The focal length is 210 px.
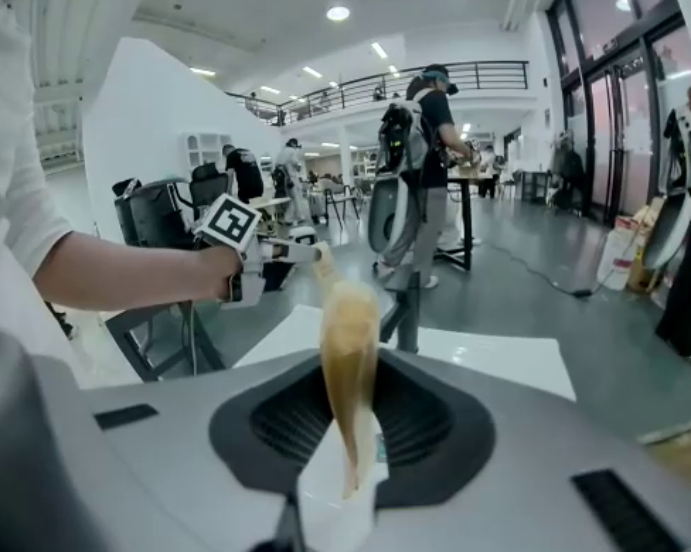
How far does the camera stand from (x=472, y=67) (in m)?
3.256

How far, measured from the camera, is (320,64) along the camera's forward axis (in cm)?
473.2

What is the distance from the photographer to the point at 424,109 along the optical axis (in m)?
0.930

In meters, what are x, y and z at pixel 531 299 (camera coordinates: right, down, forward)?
(1.245, 0.200, 1.160)

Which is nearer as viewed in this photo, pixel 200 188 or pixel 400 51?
pixel 200 188

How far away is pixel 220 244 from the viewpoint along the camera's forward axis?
0.281 meters

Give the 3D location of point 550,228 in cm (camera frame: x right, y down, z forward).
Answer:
(288.3, -57.1, 221.6)

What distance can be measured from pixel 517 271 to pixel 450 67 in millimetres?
5705

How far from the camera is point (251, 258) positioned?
298 mm

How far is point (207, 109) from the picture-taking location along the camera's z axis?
2821 mm

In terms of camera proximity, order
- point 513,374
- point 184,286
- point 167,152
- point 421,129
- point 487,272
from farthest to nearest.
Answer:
point 167,152 > point 487,272 > point 421,129 > point 513,374 > point 184,286

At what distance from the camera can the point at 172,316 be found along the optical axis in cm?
121.0

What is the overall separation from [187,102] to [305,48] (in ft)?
15.037

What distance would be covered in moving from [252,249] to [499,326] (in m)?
1.293

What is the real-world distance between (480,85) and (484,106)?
599mm

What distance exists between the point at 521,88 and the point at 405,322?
263.35 inches

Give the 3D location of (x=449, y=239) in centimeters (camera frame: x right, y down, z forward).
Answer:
(120.5, -39.7, 227.8)

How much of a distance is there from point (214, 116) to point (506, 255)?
5.076 m

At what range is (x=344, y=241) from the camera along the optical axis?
2.695 meters

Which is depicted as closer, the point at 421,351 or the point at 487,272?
the point at 421,351

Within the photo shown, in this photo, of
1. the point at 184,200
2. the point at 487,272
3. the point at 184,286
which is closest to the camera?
the point at 184,286

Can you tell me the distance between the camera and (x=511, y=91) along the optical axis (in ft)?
10.132
